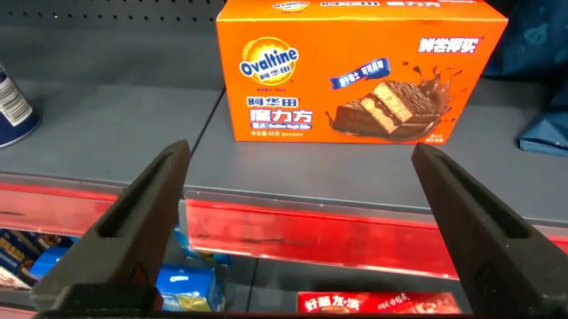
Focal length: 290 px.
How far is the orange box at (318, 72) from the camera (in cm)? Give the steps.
Physical size ≈ 17.4 cm
Edge pixels: (224, 72), (480, 72)
Apparent size = 480 - 224 = 256 px
Distance from the camera = focal length * physical size / apparent size = 290 * 17.4 / 256 = 19.7 cm
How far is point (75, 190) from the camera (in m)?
0.222
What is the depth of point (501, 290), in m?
0.072
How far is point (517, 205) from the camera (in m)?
0.196
